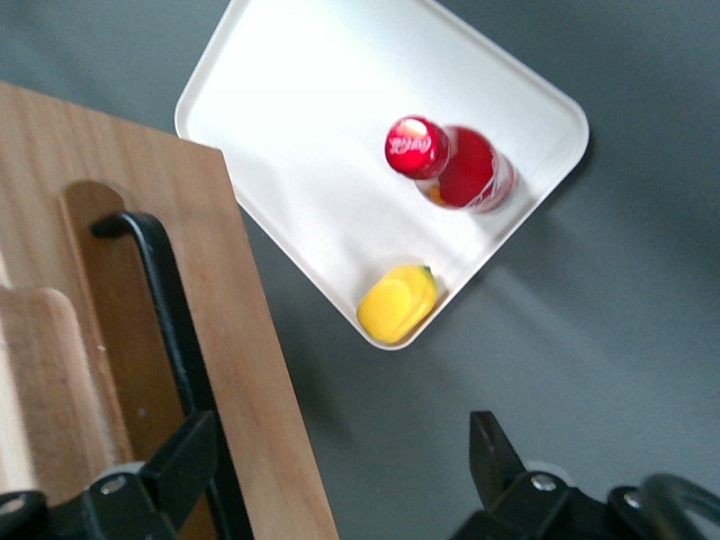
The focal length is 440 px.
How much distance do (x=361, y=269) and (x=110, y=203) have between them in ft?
0.862

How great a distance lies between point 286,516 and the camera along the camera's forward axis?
211 mm

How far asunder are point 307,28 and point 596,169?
30.9 centimetres

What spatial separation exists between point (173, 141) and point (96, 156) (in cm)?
5.6

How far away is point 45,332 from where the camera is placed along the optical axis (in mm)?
158

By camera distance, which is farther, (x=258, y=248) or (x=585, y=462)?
(x=258, y=248)

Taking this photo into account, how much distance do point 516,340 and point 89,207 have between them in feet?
1.069

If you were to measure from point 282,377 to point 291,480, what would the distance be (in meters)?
0.055

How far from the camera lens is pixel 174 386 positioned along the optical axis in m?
0.172

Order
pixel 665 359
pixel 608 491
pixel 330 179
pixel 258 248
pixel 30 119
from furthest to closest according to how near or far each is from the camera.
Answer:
pixel 258 248 > pixel 330 179 > pixel 608 491 > pixel 665 359 > pixel 30 119

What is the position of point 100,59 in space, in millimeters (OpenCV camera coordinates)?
(-352, -282, 571)

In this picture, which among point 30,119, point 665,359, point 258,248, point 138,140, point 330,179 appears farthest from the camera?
point 258,248

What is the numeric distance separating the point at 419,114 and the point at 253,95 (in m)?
0.193

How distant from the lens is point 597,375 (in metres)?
0.350

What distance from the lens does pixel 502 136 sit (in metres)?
0.368

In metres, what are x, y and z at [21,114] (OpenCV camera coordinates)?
(-0.143, -0.065, 0.179)

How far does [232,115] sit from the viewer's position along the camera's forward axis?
485 mm

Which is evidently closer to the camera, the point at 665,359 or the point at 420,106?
the point at 665,359

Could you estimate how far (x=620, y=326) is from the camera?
341 mm

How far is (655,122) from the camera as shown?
322 mm

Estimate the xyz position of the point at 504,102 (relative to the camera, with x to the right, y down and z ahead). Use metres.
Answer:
(0.118, -0.142, 0.366)

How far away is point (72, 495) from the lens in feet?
0.475

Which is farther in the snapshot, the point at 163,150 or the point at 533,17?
the point at 533,17
